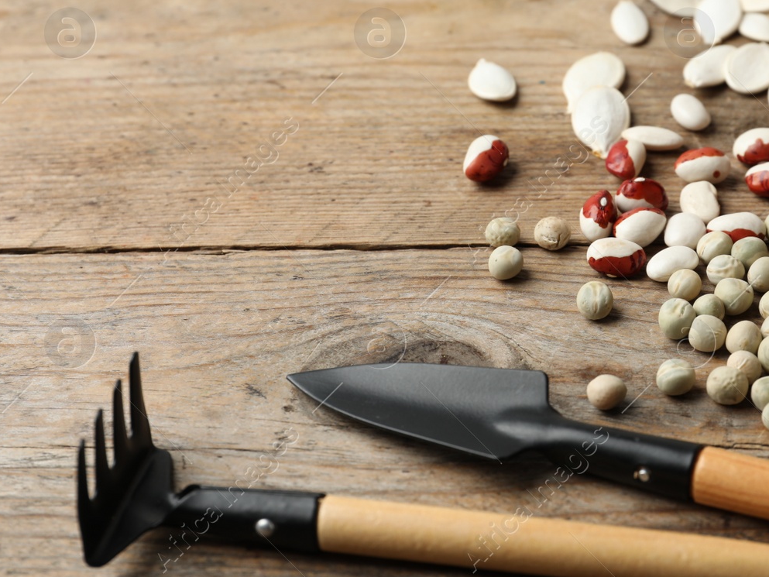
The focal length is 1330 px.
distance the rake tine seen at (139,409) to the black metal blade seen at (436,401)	0.059m
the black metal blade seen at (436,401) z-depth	0.275m
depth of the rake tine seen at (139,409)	0.261m
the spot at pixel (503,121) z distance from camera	0.351m
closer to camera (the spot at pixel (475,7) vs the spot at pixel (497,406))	The spot at pixel (497,406)
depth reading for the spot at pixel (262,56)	0.369m
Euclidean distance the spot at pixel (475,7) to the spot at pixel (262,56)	0.063m
